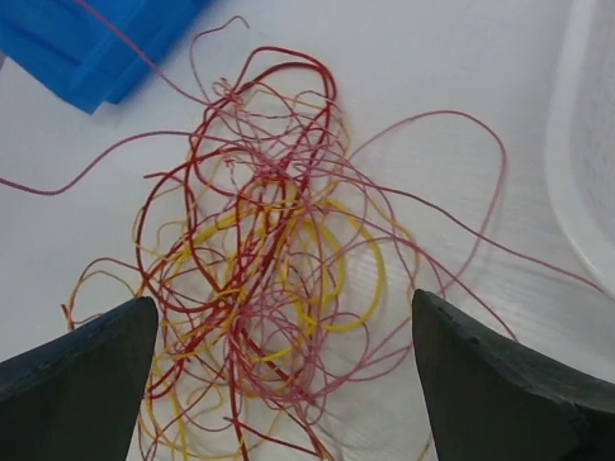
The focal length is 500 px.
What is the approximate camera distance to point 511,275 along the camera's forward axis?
253 mm

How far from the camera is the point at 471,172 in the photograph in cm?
28.0

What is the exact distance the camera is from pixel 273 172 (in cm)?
35.3

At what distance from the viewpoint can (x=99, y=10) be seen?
560 mm

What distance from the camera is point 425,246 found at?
28.2 centimetres

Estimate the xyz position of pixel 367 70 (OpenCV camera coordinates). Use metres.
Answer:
(0.040, -0.108, 0.339)

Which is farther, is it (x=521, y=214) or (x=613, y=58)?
(x=521, y=214)

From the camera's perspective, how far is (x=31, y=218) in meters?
0.521

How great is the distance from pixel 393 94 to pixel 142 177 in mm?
233

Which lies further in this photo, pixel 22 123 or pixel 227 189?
pixel 22 123

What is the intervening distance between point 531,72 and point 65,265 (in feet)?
1.355

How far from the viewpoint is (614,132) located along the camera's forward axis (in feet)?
0.693

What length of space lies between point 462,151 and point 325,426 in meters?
0.175

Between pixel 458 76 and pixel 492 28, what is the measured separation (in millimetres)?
34

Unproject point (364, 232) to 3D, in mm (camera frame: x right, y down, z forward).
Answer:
(34, 1, 304)

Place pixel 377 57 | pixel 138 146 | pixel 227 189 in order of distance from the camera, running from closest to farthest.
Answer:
1. pixel 377 57
2. pixel 227 189
3. pixel 138 146

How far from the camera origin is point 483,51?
297 millimetres

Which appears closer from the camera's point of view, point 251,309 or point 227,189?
point 251,309

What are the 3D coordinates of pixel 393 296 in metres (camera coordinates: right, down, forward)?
(0.049, 0.038, 0.283)

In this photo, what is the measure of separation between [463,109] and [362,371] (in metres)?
0.162

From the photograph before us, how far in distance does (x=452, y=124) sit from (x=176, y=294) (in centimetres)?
22.4

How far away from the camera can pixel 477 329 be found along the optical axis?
0.359ft

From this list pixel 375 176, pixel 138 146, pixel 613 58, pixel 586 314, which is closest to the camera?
pixel 613 58
